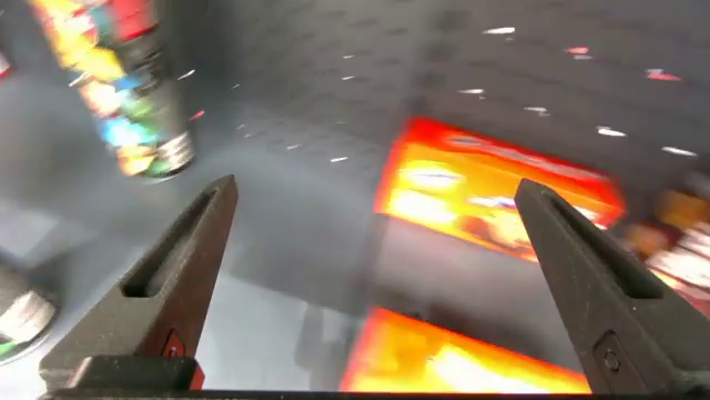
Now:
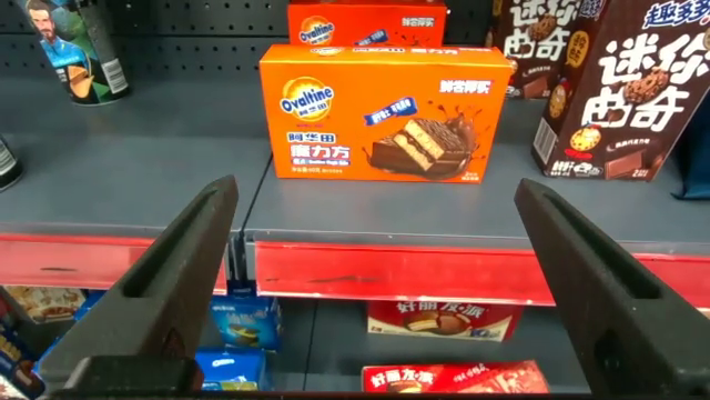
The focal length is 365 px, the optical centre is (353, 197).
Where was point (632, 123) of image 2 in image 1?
out of view
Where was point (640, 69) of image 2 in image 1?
out of view
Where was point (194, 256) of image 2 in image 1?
on the gripper
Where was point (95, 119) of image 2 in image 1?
[148, 209]
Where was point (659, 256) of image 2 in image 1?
out of view
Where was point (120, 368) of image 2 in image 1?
on the gripper
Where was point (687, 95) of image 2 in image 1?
out of view
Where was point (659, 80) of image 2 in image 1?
out of view
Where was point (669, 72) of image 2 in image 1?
out of view
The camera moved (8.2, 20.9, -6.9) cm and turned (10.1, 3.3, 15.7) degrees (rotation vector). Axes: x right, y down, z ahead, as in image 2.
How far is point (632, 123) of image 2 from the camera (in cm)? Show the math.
In image 1: out of view, so can't triangulate
Depth by eye ≈ 27.5 cm
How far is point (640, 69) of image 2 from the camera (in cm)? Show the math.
In image 1: out of view, so can't triangulate
Depth by eye ≈ 25.1 cm
